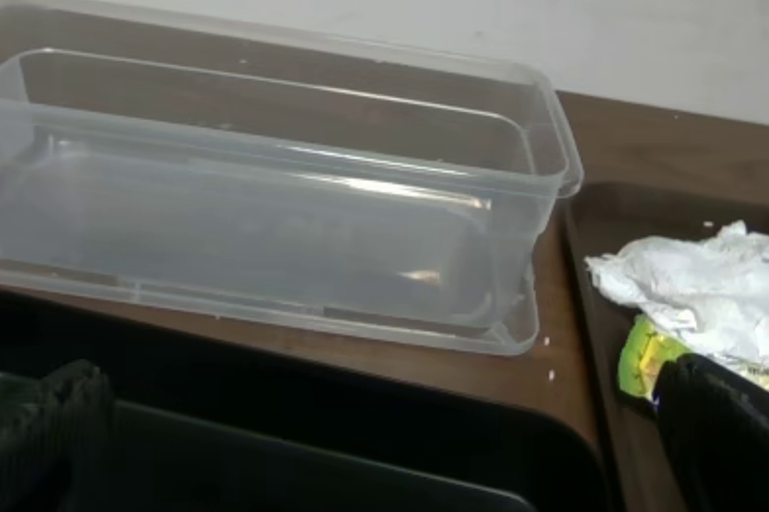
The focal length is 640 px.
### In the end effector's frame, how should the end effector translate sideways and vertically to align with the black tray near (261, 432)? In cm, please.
left 5.1 cm, down 14.9 cm

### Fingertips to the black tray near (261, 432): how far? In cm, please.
19.9 cm

